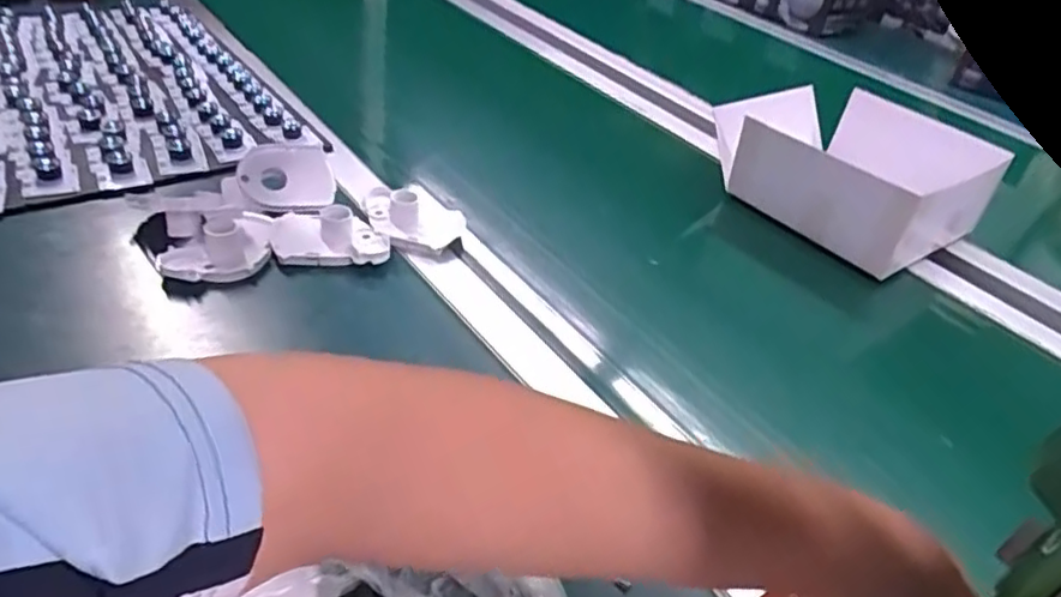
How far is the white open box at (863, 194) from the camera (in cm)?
78.9
